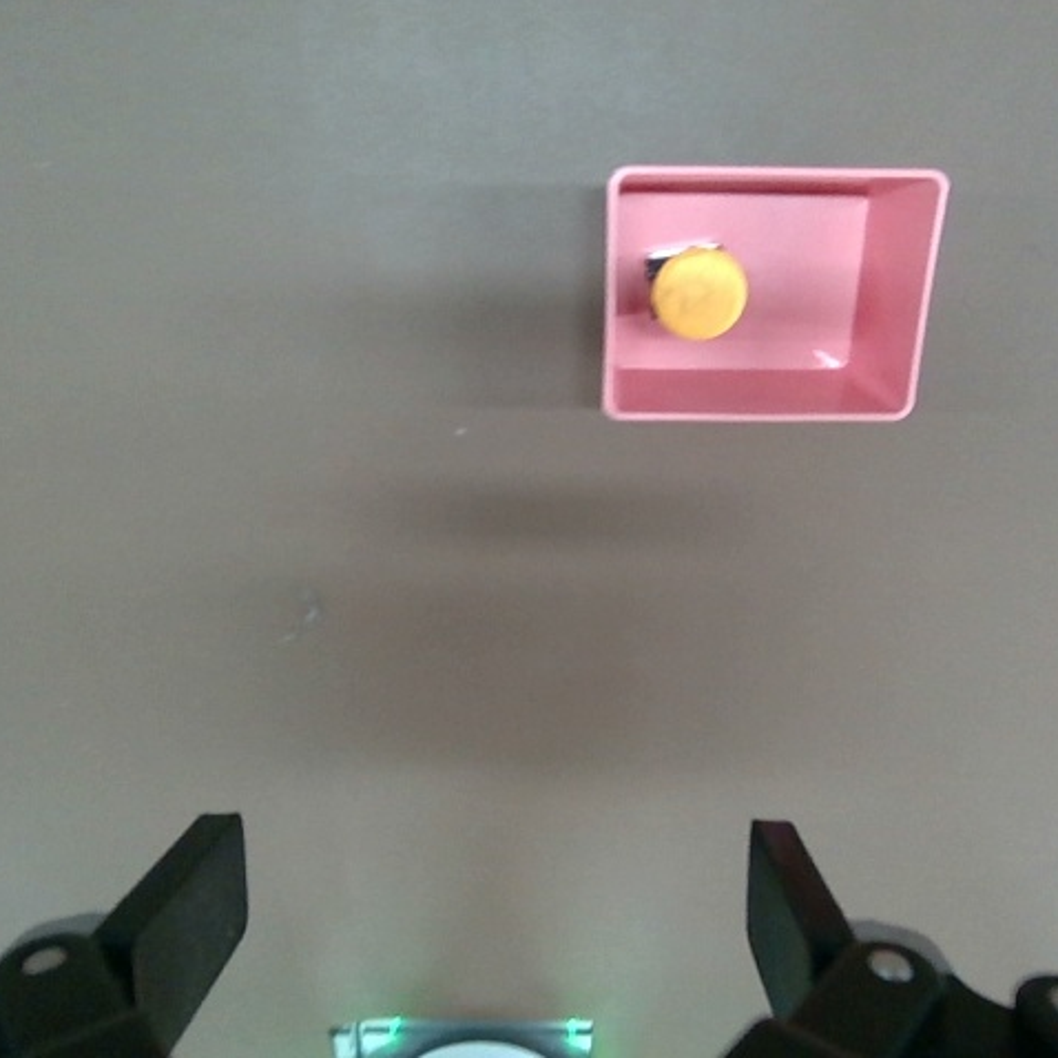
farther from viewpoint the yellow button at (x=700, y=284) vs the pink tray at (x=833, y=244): the pink tray
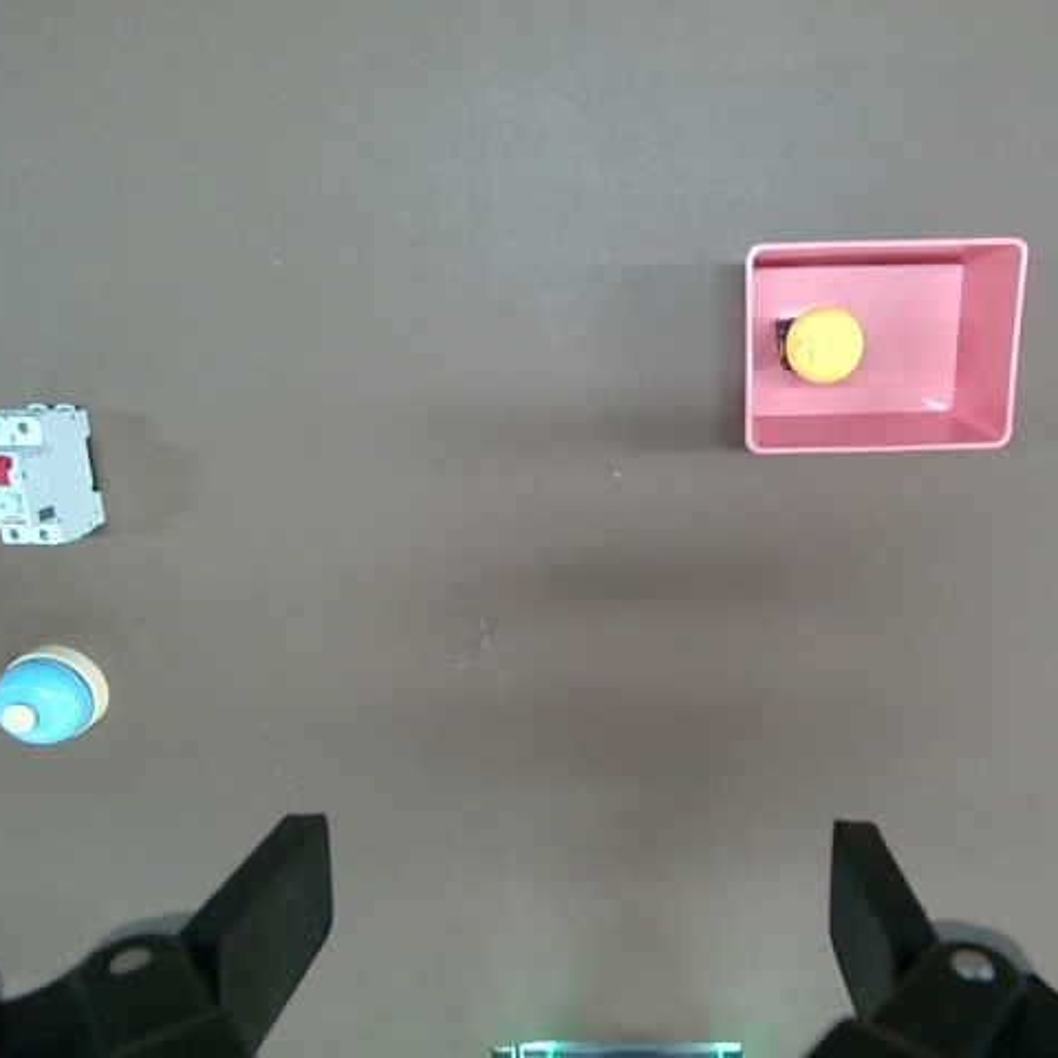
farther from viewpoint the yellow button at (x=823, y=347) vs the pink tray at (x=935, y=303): the pink tray
